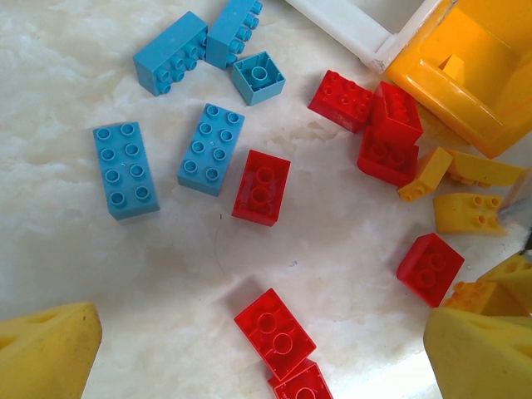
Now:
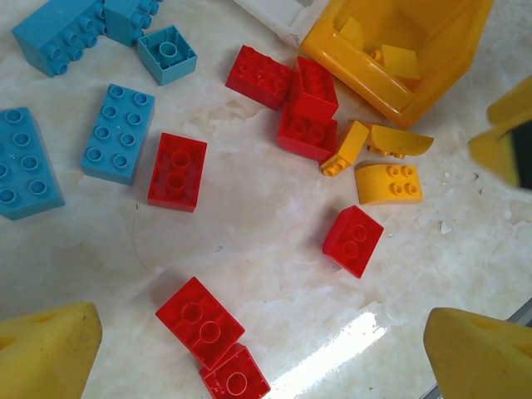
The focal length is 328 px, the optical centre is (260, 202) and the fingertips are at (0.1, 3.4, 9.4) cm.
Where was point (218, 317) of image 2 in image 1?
[291, 330]
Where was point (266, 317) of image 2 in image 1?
[335, 336]
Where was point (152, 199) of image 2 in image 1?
[237, 210]
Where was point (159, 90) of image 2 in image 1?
[247, 109]
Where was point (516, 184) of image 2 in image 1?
out of view
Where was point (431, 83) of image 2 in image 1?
[524, 111]
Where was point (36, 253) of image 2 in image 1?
[132, 251]
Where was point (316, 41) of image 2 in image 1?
[402, 67]
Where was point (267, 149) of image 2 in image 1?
[344, 170]
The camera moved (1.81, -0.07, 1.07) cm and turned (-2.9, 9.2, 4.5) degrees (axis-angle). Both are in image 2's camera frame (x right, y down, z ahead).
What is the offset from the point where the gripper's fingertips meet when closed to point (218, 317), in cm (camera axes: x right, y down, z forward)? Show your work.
Match in image 1: (291, 330)
Lens distortion: small
Without the rotation = (291, 330) rotated by (2.9, -9.2, -4.5) degrees = (247, 310)
Shift in x = 247 − 218 = 29 px
Pixels from centre = 247 − 260 = -13 px
Depth = (focal length × move right − pixels from centre × move ahead) ÷ shift = (328 × 1.81 − (-13) × 1.07) ÷ 29 = (593.68 − (-13.91)) ÷ 29 = 607.59 ÷ 29 = 21.0 cm
Right of the camera = (x − centre x) × depth ÷ focal length = (218 − 260) × 21.0 ÷ 328 = -2.7 cm
Down from the camera = (y − centre y) × depth ÷ focal length = (317 − 202) × 21.0 ÷ 328 = 7.4 cm
From the fingertips = (right, down, depth) − fingertips = (-2.7, 7.4, 21.0) − (0.1, 3.4, 9.4) = (-2.8, 4.0, 11.6) cm
If I closed now, would that point be between the fingertips? no
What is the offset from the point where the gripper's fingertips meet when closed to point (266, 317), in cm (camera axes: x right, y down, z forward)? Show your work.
Match in image 1: (335, 336)
Lens distortion: small
Without the rotation = (335, 336) rotated by (2.9, -9.2, -4.5) degrees = (289, 310)
Shift in x = 289 − 266 = 23 px
Pixels from centre = 289 − 260 = 29 px
Depth = (focal length × move right − pixels from centre × move ahead) ÷ shift = (328 × 1.81 − 29 × 1.07) ÷ 23 = (593.68 − 31.03) ÷ 23 = 562.65 ÷ 23 = 24.5 cm
Right of the camera = (x − centre x) × depth ÷ focal length = (266 − 260) × 24.5 ÷ 328 = 0.4 cm
Down from the camera = (y − centre y) × depth ÷ focal length = (317 − 202) × 24.5 ÷ 328 = 8.6 cm
From the fingertips = (right, down, depth) − fingertips = (0.4, 8.6, 24.5) − (0.1, 3.4, 9.4) = (0.3, 5.2, 15.1) cm
If I closed now, would that point be between the fingertips? no
